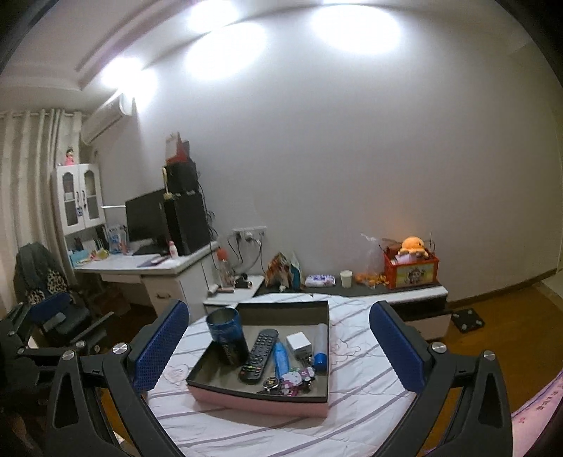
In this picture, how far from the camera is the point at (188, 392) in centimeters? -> approx. 30.6 cm
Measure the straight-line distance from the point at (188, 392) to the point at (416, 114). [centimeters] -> approx. 166.2 cm
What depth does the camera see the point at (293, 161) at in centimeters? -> approx. 126.1 cm
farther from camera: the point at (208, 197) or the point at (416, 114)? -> the point at (208, 197)
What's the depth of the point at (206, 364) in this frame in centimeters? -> approx. 34.9 cm
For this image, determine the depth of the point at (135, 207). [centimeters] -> approx. 145.0 cm
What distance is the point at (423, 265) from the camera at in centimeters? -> approx. 103.6 cm
